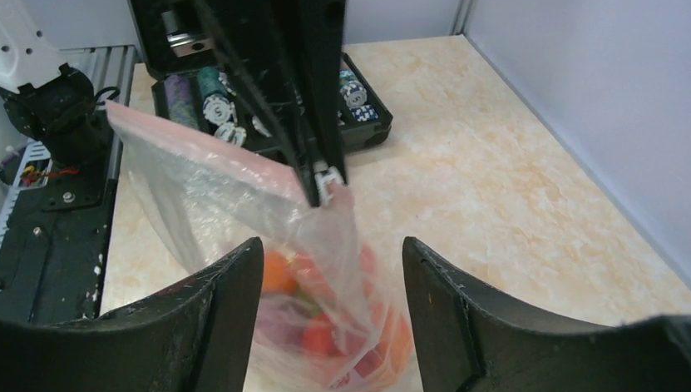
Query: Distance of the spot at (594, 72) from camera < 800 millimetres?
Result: Yes
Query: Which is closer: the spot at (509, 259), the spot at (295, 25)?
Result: The spot at (295, 25)
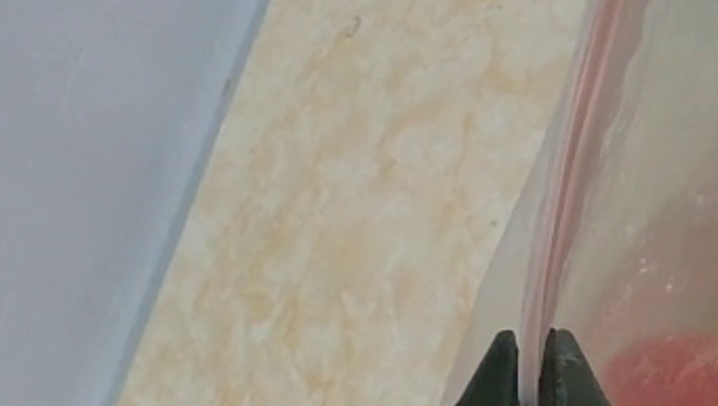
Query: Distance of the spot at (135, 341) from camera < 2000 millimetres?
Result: Yes
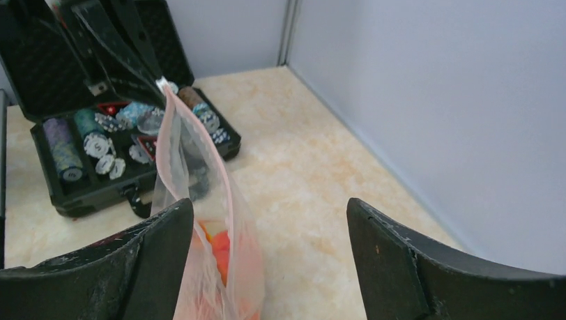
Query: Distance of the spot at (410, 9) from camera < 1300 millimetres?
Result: Yes
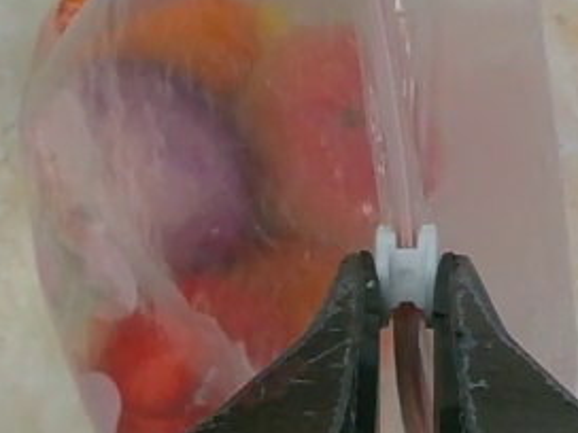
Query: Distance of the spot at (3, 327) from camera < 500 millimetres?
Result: Yes
